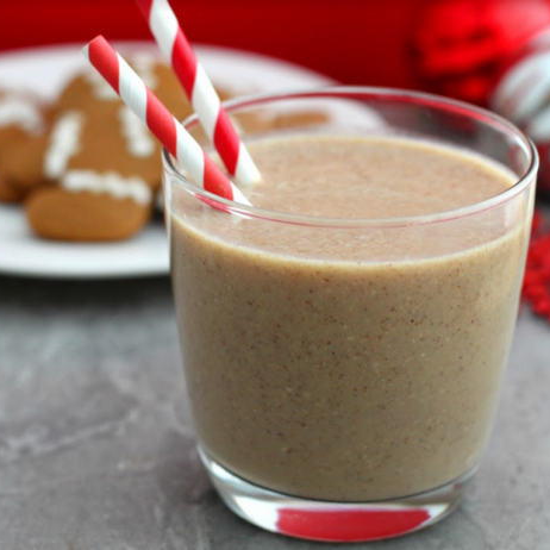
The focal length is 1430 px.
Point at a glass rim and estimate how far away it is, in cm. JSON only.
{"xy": [369, 93], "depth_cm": 36.3}
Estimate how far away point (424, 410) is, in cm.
32.6
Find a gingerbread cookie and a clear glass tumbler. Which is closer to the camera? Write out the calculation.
Gingerbread cookie: pixel (92, 176), depth ≈ 49.5 cm
Clear glass tumbler: pixel (349, 326), depth ≈ 31.2 cm
Compare the depths: 31.2 < 49.5
Closer: clear glass tumbler
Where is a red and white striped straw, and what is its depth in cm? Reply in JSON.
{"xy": [160, 120], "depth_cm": 31.3}
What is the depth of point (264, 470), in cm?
33.7
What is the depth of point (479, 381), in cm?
33.4
